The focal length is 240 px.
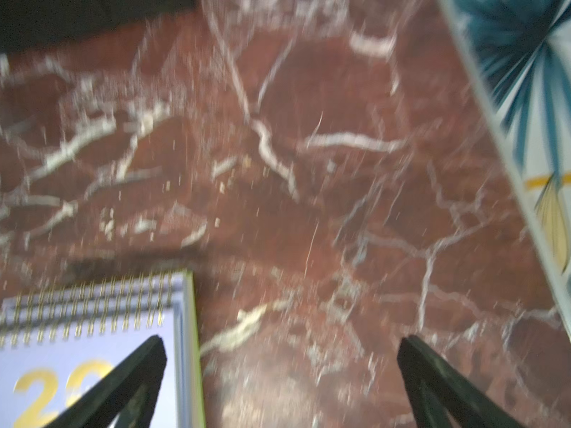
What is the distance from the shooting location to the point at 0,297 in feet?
0.84

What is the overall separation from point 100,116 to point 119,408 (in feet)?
1.16

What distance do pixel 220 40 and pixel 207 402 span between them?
424mm

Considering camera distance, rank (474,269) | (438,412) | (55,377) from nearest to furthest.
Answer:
1. (438,412)
2. (55,377)
3. (474,269)

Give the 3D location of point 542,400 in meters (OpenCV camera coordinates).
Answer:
(0.266, 0.180, 0.255)

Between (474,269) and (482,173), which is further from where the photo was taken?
(482,173)

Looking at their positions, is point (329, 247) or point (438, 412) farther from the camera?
point (329, 247)

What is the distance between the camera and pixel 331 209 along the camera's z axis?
29.3 centimetres

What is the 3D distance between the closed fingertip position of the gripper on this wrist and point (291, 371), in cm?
18.7

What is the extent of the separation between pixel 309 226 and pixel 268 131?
12.9 centimetres

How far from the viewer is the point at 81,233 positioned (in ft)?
0.90

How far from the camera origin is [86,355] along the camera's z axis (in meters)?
0.19

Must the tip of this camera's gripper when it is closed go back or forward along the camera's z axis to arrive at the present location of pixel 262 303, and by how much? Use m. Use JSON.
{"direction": "forward", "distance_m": 0.170}

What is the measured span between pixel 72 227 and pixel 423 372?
353 millimetres

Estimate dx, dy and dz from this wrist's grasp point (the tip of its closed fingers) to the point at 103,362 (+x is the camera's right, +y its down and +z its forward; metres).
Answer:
(-0.143, 0.060, 0.093)

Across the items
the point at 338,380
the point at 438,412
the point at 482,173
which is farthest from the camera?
the point at 482,173

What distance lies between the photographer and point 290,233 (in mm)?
284

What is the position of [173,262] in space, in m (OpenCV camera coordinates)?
(-0.127, 0.051, 0.272)

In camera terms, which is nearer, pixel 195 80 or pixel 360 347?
pixel 360 347

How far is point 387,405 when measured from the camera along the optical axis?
0.25 meters

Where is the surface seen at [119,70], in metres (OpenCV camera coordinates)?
(-0.230, -0.185, 0.326)

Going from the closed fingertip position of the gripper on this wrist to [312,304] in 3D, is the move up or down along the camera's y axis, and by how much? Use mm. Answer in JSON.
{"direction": "down", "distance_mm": 43}

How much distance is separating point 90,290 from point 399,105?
405mm

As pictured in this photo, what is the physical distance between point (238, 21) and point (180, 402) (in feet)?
1.44

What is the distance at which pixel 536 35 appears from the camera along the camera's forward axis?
0.32 metres

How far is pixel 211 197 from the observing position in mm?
290

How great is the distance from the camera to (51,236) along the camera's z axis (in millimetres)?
273
